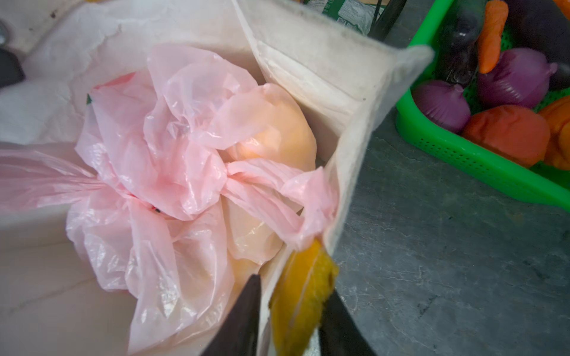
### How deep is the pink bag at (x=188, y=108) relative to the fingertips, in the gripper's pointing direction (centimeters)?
6.1

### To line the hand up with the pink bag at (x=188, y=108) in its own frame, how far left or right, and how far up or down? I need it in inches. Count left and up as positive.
(2.3, 2.6)

